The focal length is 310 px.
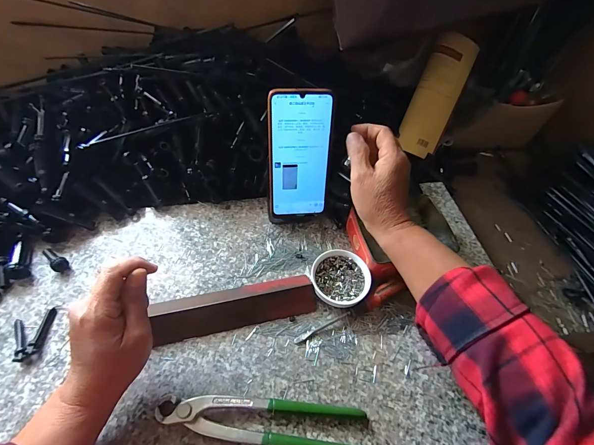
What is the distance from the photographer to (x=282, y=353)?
340 millimetres

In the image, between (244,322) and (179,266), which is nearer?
(244,322)

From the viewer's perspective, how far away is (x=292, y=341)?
0.349 metres

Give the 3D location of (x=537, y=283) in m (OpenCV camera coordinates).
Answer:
(0.357, 0.091, 0.455)

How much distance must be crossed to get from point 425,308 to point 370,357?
0.314 feet

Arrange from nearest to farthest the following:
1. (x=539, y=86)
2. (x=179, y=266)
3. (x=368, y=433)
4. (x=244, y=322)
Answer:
(x=368, y=433), (x=244, y=322), (x=179, y=266), (x=539, y=86)

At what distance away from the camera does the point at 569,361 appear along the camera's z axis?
22.1cm

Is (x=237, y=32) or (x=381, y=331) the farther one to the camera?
(x=237, y=32)

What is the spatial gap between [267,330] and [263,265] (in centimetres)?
8.6

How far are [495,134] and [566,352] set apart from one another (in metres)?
0.522

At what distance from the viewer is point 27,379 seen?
30.8cm

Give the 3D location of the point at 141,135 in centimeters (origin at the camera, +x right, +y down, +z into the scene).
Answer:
(-21.9, -12.1, 42.8)

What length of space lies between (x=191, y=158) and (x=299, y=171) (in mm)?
160

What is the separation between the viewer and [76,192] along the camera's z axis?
1.331 ft

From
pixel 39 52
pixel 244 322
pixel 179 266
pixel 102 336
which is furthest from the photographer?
pixel 39 52

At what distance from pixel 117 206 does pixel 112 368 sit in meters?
0.247

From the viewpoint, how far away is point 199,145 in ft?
1.424

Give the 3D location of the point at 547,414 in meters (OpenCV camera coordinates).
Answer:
(0.174, 0.134, 0.213)

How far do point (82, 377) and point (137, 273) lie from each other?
3.43 inches

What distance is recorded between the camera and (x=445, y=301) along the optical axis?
27.5 centimetres

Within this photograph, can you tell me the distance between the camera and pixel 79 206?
41.1 centimetres

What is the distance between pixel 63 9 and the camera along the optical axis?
461 millimetres

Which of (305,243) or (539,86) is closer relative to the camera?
(305,243)
